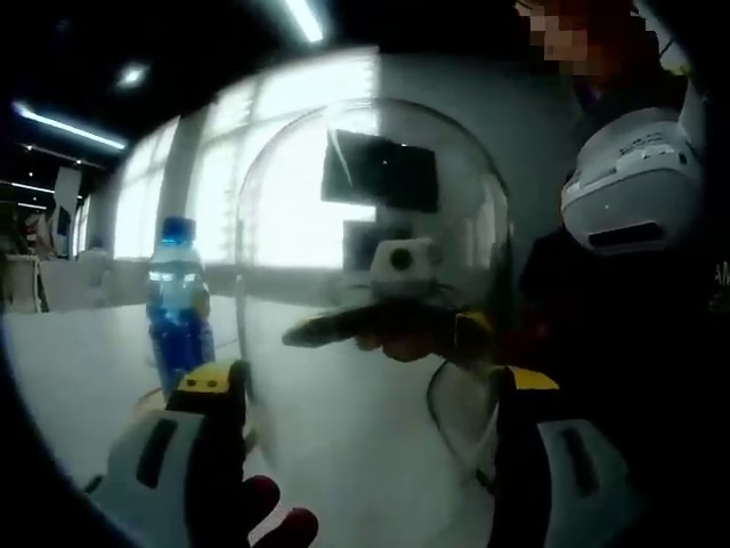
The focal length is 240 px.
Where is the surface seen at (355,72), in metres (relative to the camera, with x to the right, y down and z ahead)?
(-0.123, -1.561, 1.492)

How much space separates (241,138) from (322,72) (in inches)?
35.37

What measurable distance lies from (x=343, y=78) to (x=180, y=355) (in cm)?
208.6

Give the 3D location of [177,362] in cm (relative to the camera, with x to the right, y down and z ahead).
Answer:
(-17.2, 8.6, 15.1)

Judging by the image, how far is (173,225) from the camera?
0.17 meters

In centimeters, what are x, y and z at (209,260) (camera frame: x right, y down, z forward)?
(-132.3, -3.8, 166.4)

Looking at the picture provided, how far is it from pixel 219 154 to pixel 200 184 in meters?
0.32

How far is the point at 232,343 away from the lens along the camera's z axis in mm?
453

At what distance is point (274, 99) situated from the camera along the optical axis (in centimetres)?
160.6

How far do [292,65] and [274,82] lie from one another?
247 millimetres

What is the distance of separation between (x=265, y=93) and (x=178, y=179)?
1.23 meters

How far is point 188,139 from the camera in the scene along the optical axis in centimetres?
177.4

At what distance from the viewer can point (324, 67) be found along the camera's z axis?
1.54 meters

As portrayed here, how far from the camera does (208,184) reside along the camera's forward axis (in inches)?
66.51

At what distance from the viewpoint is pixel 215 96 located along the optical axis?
174.4 cm

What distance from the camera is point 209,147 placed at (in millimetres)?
1710

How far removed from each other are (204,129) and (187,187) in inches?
25.47

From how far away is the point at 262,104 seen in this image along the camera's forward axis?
162.4cm
